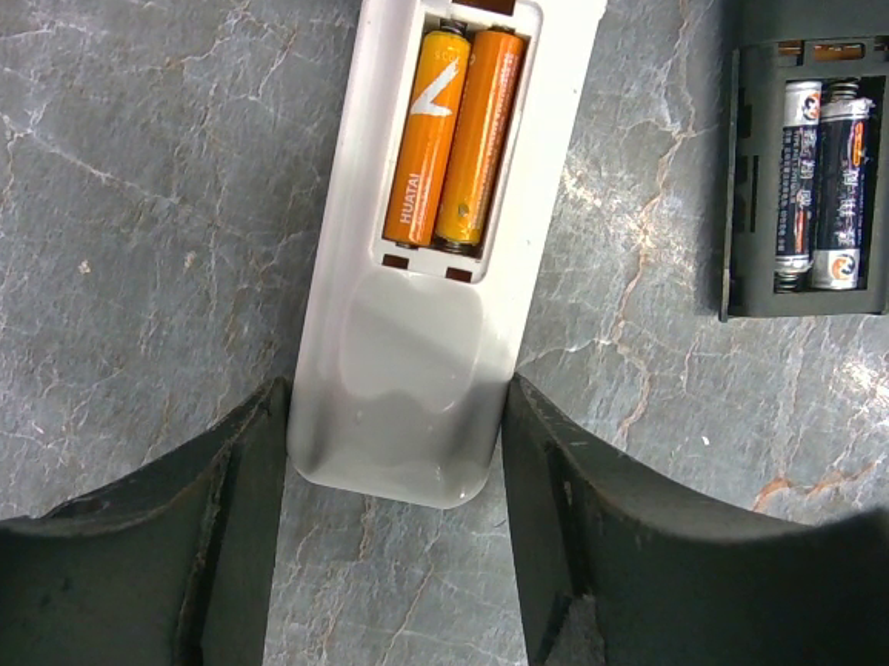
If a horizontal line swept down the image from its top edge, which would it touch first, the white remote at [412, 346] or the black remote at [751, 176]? The black remote.
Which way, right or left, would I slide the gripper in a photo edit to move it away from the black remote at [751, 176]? Left.
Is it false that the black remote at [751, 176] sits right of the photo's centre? No.
